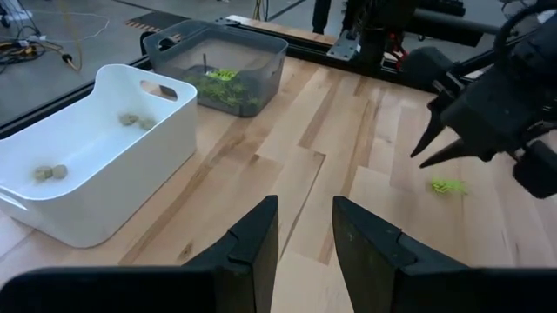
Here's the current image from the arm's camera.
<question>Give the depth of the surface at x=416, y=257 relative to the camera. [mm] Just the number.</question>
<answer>61</answer>
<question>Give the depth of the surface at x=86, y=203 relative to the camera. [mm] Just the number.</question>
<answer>222</answer>
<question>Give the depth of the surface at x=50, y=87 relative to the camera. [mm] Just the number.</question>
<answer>2007</answer>
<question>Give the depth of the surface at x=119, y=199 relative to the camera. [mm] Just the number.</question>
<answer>259</answer>
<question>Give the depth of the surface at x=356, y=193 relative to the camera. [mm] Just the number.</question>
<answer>339</answer>
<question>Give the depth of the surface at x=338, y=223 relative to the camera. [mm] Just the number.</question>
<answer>95</answer>
